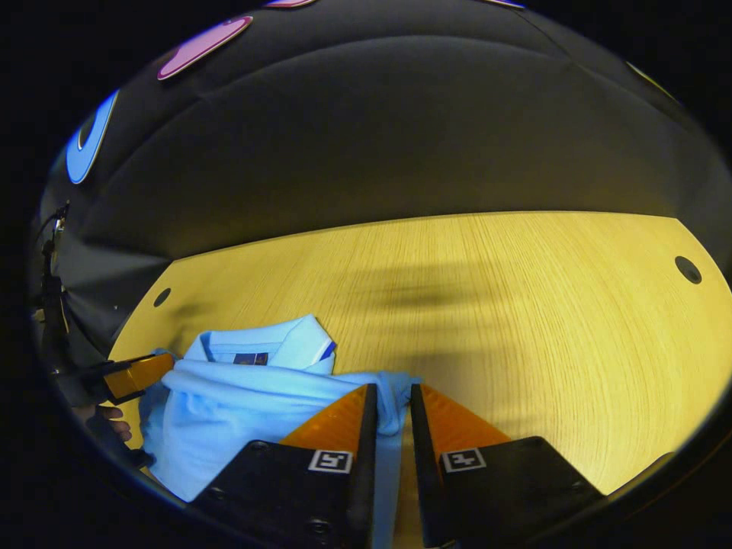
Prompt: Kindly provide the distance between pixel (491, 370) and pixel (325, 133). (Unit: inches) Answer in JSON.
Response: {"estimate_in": 10.1}

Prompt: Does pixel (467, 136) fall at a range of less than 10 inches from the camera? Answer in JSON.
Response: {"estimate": true}

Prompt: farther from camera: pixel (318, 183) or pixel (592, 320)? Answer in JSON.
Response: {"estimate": "pixel (318, 183)"}

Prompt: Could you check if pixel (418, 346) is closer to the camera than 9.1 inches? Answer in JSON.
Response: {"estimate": true}

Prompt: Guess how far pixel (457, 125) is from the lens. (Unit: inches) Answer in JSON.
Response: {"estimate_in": 6.6}

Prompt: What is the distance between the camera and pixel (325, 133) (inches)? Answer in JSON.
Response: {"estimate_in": 7.5}

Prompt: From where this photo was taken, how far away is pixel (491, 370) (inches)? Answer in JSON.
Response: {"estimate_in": 5.2}

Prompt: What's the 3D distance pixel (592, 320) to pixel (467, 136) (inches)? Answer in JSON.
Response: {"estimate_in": 8.2}

